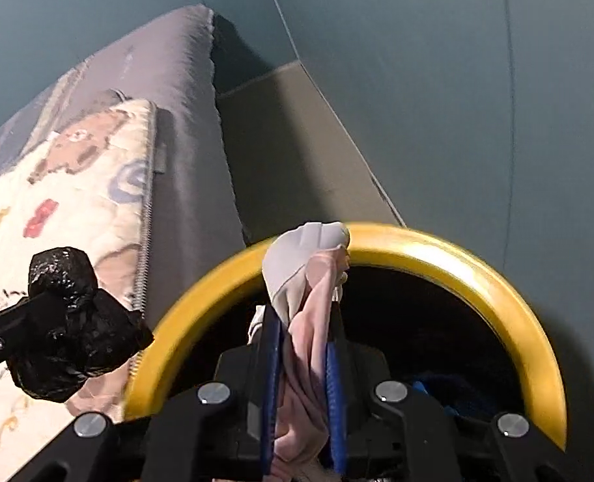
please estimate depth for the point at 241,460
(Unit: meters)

The depth is 0.070 m.

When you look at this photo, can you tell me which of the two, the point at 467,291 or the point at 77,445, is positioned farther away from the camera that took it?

Probably the point at 467,291.

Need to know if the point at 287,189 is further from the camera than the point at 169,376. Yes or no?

Yes.

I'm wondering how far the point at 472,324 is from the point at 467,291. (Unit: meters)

Approximately 0.024 m.

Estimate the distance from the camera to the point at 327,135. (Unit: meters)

1.270 m.

